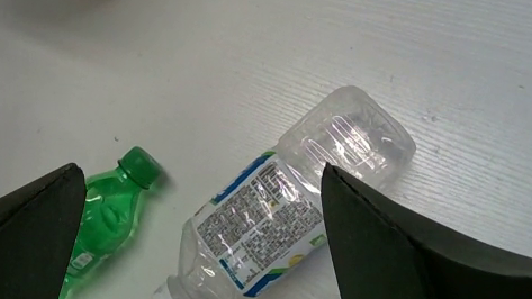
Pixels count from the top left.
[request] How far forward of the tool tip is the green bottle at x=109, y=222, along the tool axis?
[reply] The green bottle at x=109, y=222: 6.9 centimeters.
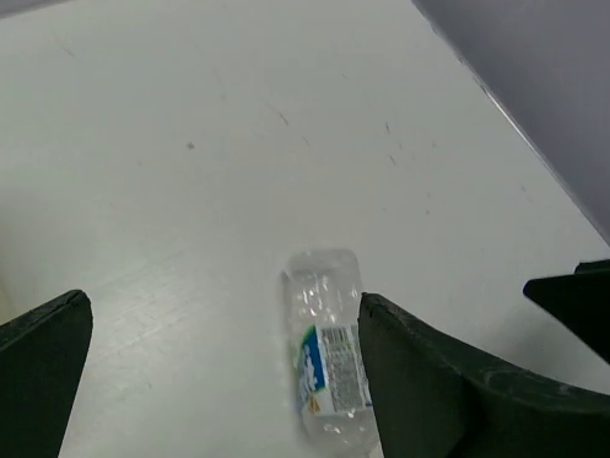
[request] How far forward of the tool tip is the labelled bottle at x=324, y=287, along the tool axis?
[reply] The labelled bottle at x=324, y=287: 18.7 centimeters.
